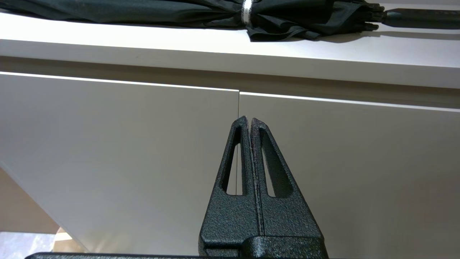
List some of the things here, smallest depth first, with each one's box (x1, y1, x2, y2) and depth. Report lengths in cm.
black folded umbrella: [0, 0, 460, 41], 29.9 cm
white cabinet: [0, 73, 239, 255], 41.7 cm

